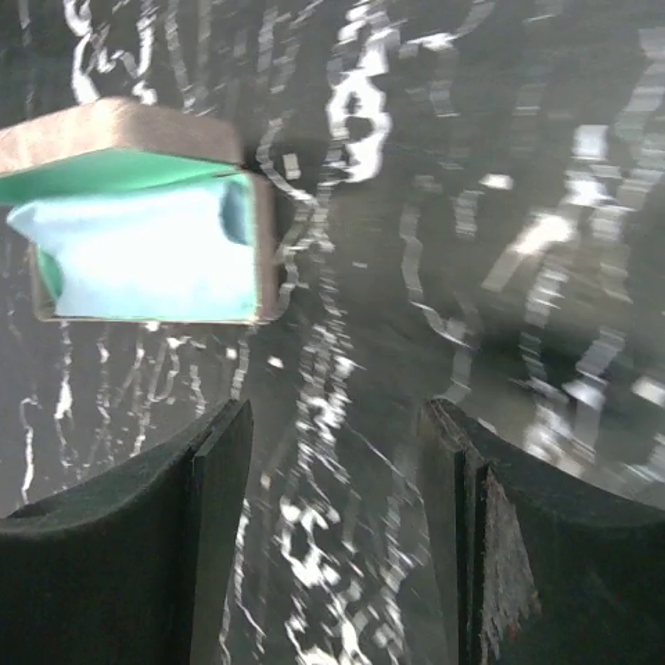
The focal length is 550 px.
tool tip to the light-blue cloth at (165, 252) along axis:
4.9 inches
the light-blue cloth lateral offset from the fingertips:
left: 3.1 inches
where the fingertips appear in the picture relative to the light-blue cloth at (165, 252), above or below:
below
